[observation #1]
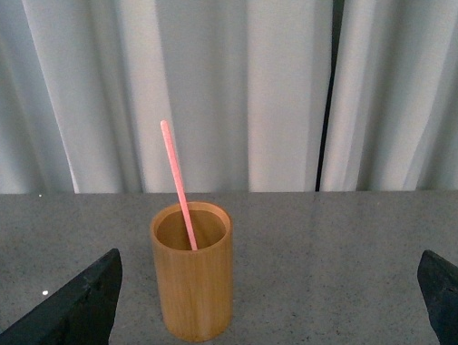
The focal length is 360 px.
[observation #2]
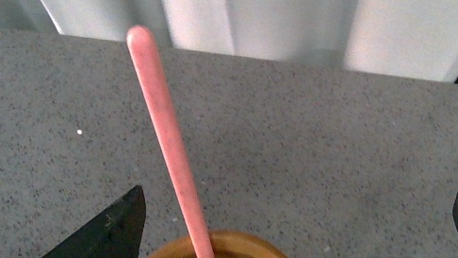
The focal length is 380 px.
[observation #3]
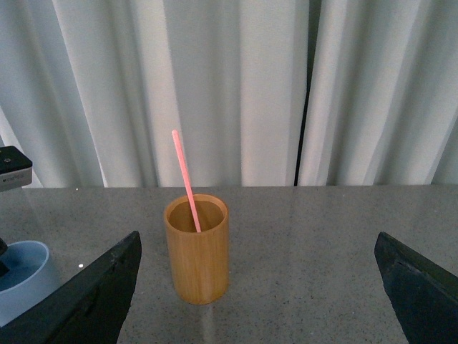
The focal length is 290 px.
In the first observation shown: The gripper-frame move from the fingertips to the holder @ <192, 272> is 4.7 cm to the left, 17.3 cm down and 17.0 cm forward.
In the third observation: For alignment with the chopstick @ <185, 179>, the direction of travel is left.
